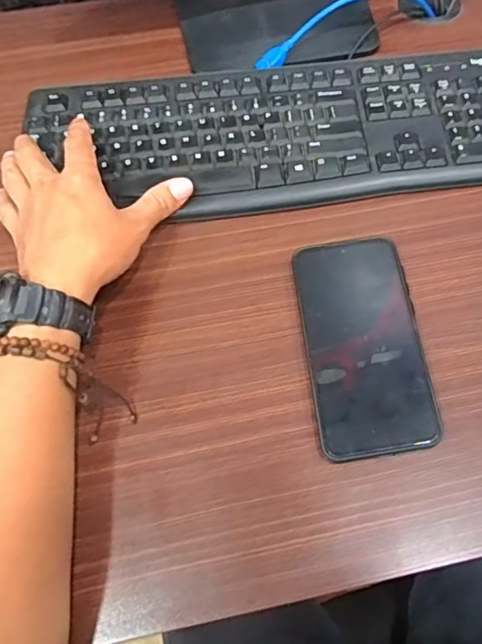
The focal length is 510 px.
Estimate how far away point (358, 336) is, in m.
0.355
